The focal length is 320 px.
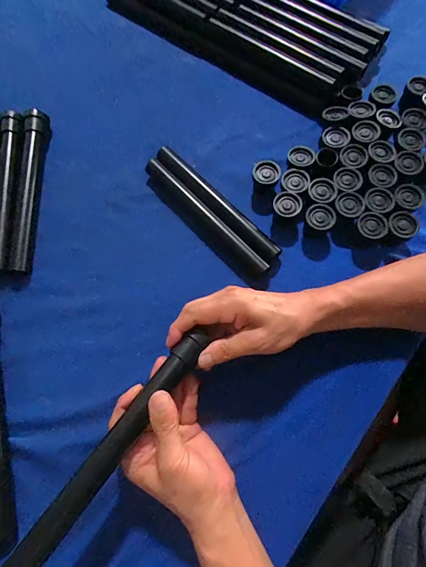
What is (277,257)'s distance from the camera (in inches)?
15.96

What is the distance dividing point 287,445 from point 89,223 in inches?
14.64

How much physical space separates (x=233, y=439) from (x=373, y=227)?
0.297 metres

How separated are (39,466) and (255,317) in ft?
0.937

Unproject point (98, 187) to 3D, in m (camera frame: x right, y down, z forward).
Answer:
(-0.163, -0.138, 0.463)

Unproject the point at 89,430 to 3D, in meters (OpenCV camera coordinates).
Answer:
(-0.138, 0.165, 0.361)

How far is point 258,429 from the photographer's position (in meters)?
0.364

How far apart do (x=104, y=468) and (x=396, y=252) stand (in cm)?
40.3

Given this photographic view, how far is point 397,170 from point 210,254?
0.261 metres

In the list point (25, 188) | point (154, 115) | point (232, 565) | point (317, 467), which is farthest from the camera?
point (154, 115)

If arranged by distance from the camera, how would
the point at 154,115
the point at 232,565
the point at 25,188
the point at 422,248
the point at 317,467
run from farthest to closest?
the point at 154,115 → the point at 25,188 → the point at 422,248 → the point at 317,467 → the point at 232,565

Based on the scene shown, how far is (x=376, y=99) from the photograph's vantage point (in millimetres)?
449

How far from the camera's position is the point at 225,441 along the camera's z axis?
358 millimetres

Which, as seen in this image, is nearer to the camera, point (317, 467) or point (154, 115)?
point (317, 467)

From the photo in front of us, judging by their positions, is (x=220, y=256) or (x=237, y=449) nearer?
(x=237, y=449)

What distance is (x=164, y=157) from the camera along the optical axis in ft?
1.455

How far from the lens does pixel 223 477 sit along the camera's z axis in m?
0.303

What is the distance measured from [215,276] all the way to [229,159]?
0.594 feet

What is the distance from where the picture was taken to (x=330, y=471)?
0.344m

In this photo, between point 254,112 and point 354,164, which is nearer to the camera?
point 354,164

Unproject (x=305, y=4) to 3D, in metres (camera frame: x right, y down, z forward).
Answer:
(0.139, -0.421, 0.488)

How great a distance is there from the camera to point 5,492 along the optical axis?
1.120ft

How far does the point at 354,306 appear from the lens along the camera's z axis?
32.7 cm
